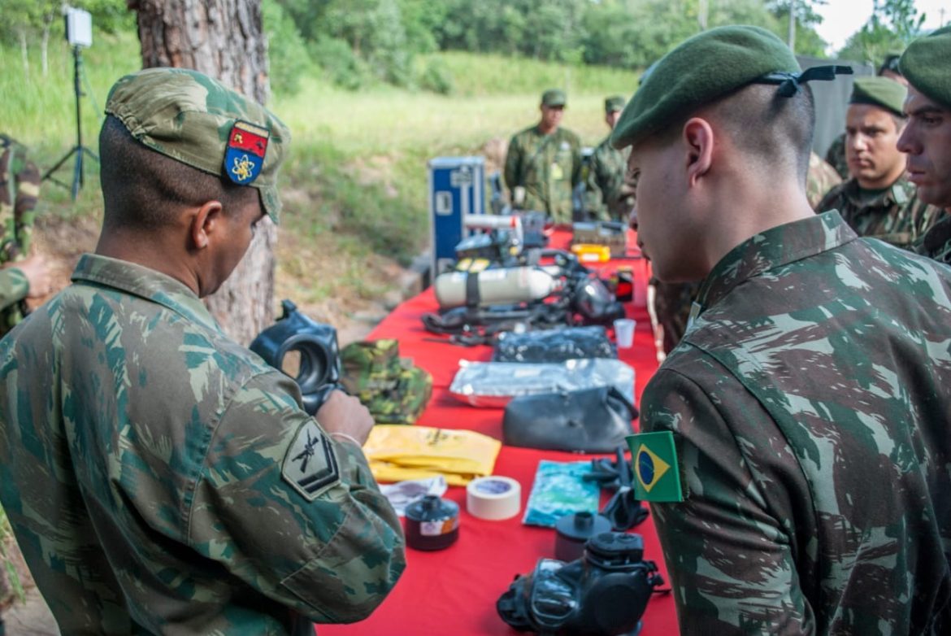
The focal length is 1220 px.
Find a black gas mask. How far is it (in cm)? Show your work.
Position in the image: (308, 351)
Opposite edges: (280, 302), (329, 394)
Span in pixels = √((329 - 280)² + (394 - 302)²) = 104 px
True span ≈ 23.2 cm
Depth = focal length · true span / span in pixels = 1220 · 23.2 / 104 = 272.2 cm
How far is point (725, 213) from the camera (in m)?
2.320
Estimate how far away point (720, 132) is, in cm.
231.5
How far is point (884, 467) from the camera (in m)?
2.235
